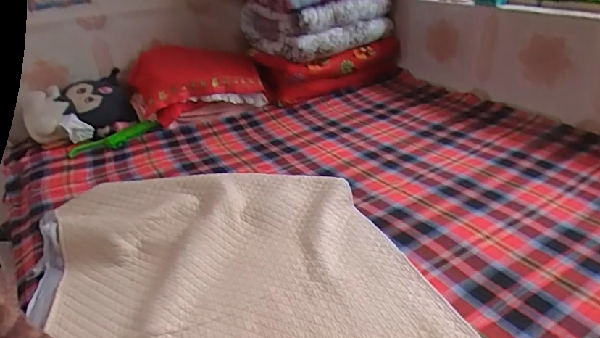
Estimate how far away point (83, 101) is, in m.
1.63
